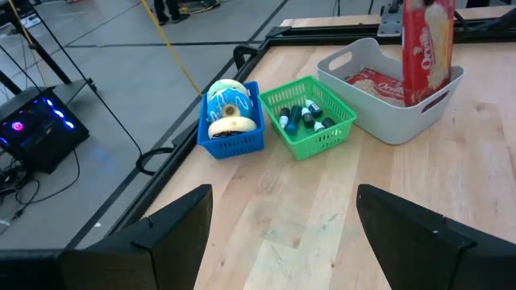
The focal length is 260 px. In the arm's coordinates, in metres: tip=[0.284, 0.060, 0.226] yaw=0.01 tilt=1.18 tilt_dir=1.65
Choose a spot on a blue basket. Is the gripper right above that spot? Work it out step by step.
Blue basket: at (244, 143)
Where the gripper would land: below the image
Gap right in the image ≈ -0.074 m
Gap up in the image ≈ 0.261 m
Image right, in the arm's axes = (cos(yaw), sin(yaw)) = (cos(0.01), sin(0.01)) = (1.000, 0.010)
Image up, in the arm's axes = (-sin(yaw), cos(yaw)) = (-0.010, 1.000)
Move = gap right · image right + gap up · image up = -0.074 · (1.000, 0.010) + 0.261 · (-0.010, 1.000) = (-0.077, 0.260) m
Goal = tip + move = (0.284, 0.060) + (-0.077, 0.260) = (0.207, 0.320) m
Length of the move = √((-0.077)² + 0.260²) = 0.271 m
Lined up (within 0.02 m)? 0.271 ≥ 0.02, so no
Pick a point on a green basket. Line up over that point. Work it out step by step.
Green basket: at (307, 143)
Where the gripper would land: below the image
Gap right in the image ≈ 0.027 m
Gap up in the image ≈ 0.224 m
Image right, in the arm's axes = (cos(yaw), sin(yaw)) = (cos(0.01), sin(0.01)) = (1.000, 0.010)
Image up, in the arm's axes = (-sin(yaw), cos(yaw)) = (-0.010, 1.000)
Move = gap right · image right + gap up · image up = 0.027 · (1.000, 0.010) + 0.224 · (-0.010, 1.000) = (0.025, 0.224) m
Goal = tip + move = (0.284, 0.060) + (0.025, 0.224) = (0.309, 0.284) m
Length of the move = √(0.025² + 0.224²) = 0.225 m
Lined up to begin with (within 0.02 m)? 0.225 ≥ 0.02, so no
